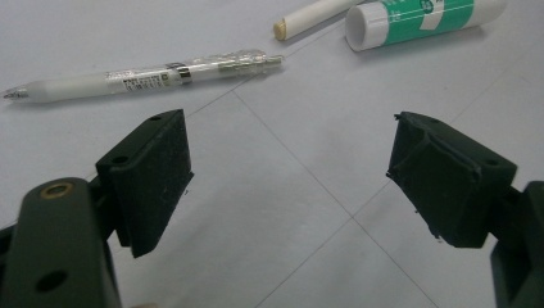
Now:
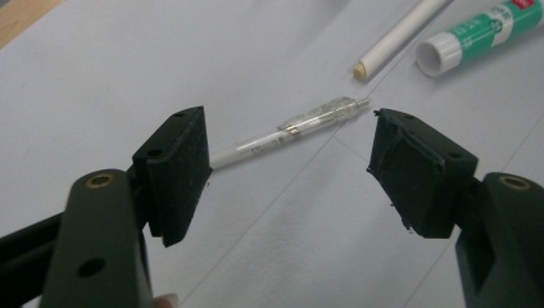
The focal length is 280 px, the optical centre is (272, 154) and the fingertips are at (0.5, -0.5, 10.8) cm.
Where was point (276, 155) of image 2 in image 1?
[159, 98]
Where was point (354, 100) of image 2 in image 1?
[264, 54]
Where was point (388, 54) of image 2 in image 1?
[315, 21]
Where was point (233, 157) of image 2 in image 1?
[99, 88]
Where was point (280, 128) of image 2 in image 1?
[169, 66]
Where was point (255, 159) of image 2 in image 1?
[131, 98]
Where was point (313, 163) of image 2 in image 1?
[201, 113]
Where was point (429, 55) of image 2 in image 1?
[355, 24]
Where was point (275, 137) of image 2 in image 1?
[157, 73]
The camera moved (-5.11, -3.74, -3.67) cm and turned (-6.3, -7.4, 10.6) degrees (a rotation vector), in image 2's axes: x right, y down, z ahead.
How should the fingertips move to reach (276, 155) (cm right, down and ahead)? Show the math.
In image 1: (159, 98)
Lens distortion: small
Corrected for the turn = (159, 98) rotated by (6.3, 7.4, -10.6) degrees = (186, 87)
Parallax in x = 186 − 276 = -90 px
Pixels from centre = 186 − 272 = -86 px
Depth = (focal length × move right − pixels from centre × move ahead) ÷ parallax = (280 × (-5.11) − (-86) × (-3.67)) ÷ (-90) = (-1430.8 − 315.62) ÷ (-90) = -1746.42 ÷ (-90) = 19.4 cm
Right of the camera = (x − centre x) × depth ÷ focal length = (276 − 272) × 19.4 ÷ 280 = 0.3 cm
Down from the camera = (y − centre y) × depth ÷ focal length = (155 − 154) × 19.4 ÷ 280 = 0.1 cm
Offset = (right, down, depth) − fingertips = (0.3, 0.1, 19.4) − (0.5, -0.5, 10.8) = (-0.2, 0.6, 8.6) cm
Would closing now pinch that exact spot? no
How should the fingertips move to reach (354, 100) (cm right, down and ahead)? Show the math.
In image 1: (264, 54)
Lens distortion: small
Corrected for the turn = (264, 54) rotated by (6.3, 7.4, -10.6) degrees = (278, 18)
Parallax in y = 18 − 100 = -82 px
Pixels from centre = 18 − 154 = -136 px
Depth = (focal length × move down − pixels from centre × move ahead) ÷ parallax = (280 × (-3.74) − (-136) × (-3.67)) ÷ (-82) = (-1047.2 − 499.12) ÷ (-82) = -1546.32 ÷ (-82) = 18.9 cm
Right of the camera = (x − centre x) × depth ÷ focal length = (354 − 272) × 18.9 ÷ 280 = 5.5 cm
Down from the camera = (y − centre y) × depth ÷ focal length = (100 − 154) × 18.9 ÷ 280 = -3.6 cm
Offset = (right, down, depth) − fingertips = (5.5, -3.6, 18.9) − (0.5, -0.5, 10.8) = (5.0, -3.1, 8.1) cm
Would closing now pinch that exact spot? no
